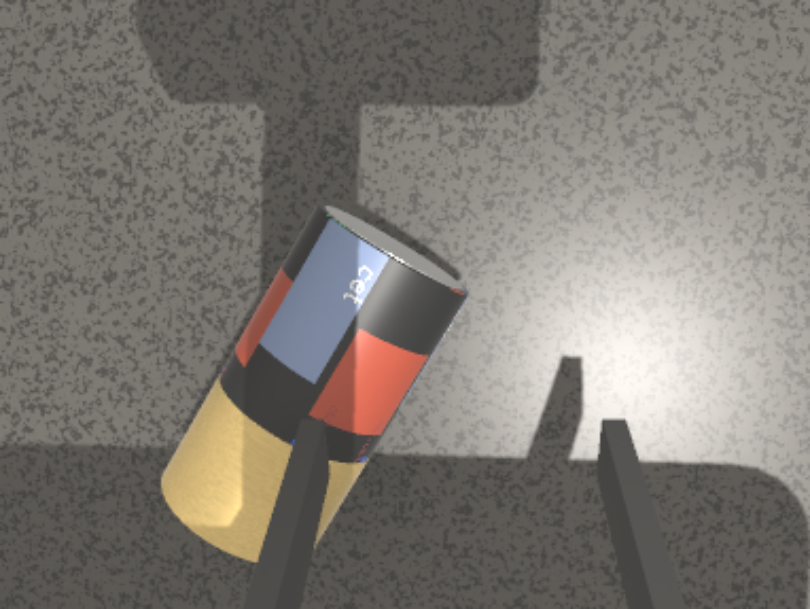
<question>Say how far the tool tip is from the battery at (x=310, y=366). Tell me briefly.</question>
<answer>Roughly 1.2 in.</answer>
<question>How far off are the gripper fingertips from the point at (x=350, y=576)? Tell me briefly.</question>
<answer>Close to 2.2 in.</answer>
